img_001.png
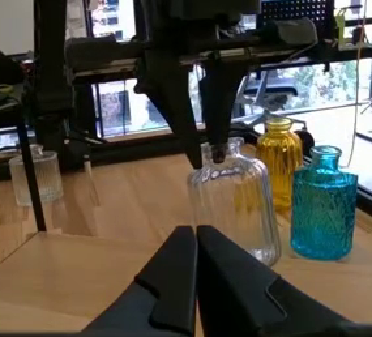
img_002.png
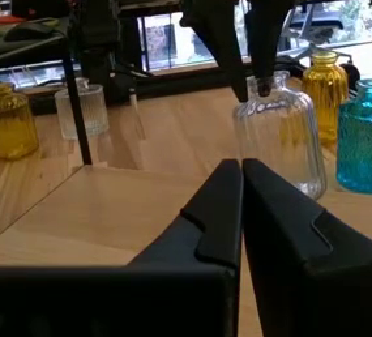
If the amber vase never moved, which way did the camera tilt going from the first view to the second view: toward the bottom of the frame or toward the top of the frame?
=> Toward the bottom of the frame.
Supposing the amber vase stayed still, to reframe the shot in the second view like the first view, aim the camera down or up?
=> Up.
